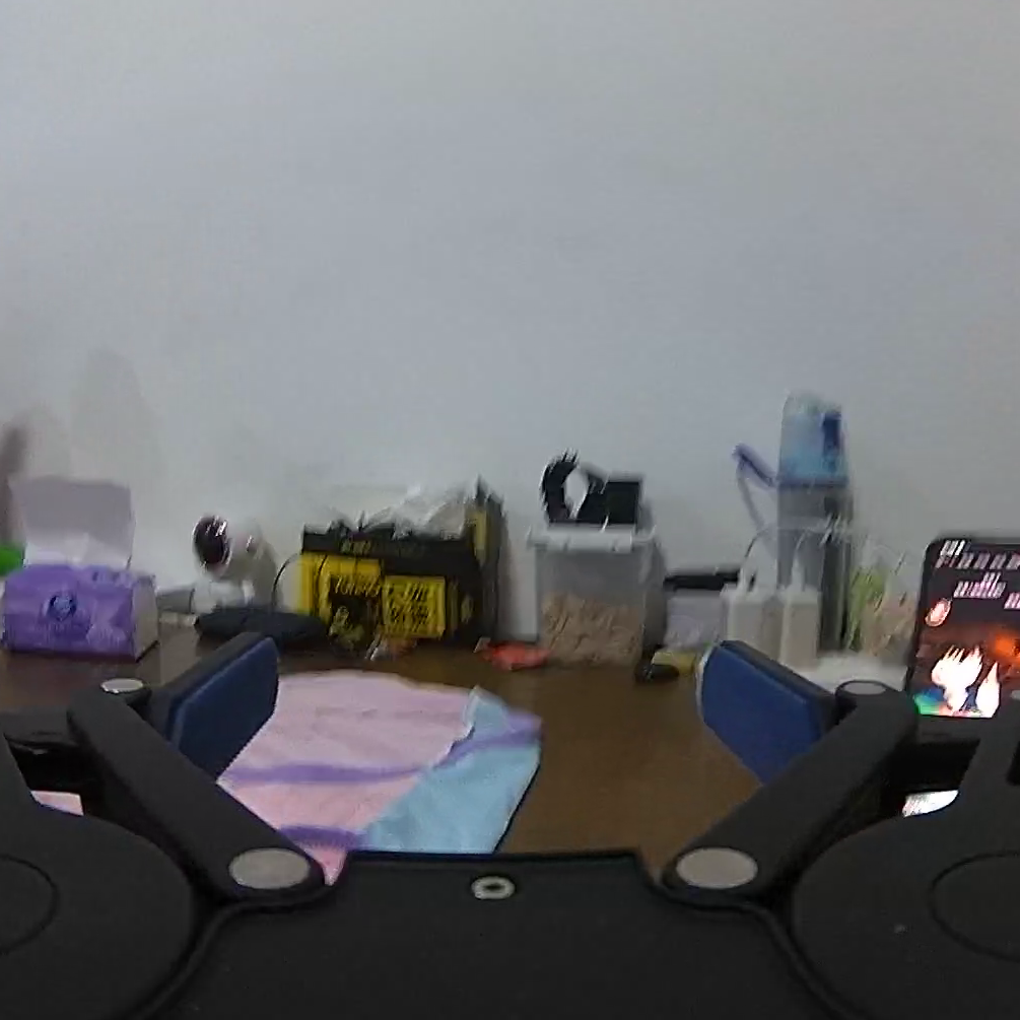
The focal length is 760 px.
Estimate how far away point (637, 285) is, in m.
0.75
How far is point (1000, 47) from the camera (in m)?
0.64
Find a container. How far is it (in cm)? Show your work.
Position in the image: (591, 567)
Edge pixels: (537, 593), (649, 597)
Size in the image = √((649 - 537)² + (597 - 593)²) = 112 px
Actual size ≈ 10.1 cm
Depth = focal length × actual size / size in the image = 760 × 10.1 / 112 = 68.5 cm
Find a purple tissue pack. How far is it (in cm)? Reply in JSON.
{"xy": [55, 609], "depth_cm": 57.2}
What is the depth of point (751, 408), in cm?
71.8
